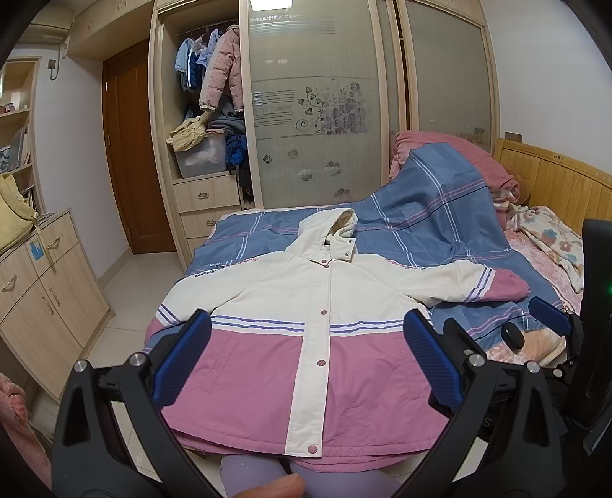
Given the spot at column 441, row 215 and the spot at column 129, row 287, return the one farther from the camera.
the spot at column 129, row 287
Give a pixel on any jacket, and its distance along the optical axis in cm. (Use "n/a" if it's out of view.)
column 325, row 326, 50 cm
Does the spot at column 502, row 277 lie beyond 36 cm of the camera?
yes
